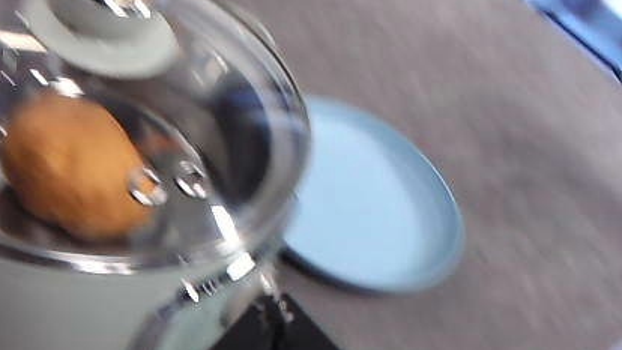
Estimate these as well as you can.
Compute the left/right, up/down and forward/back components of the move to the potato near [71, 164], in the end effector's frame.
left: 10.2 cm, then down: 4.2 cm, then forward: 21.0 cm
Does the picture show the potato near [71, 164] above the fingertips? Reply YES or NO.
YES
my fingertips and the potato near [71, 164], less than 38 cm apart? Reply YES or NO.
YES
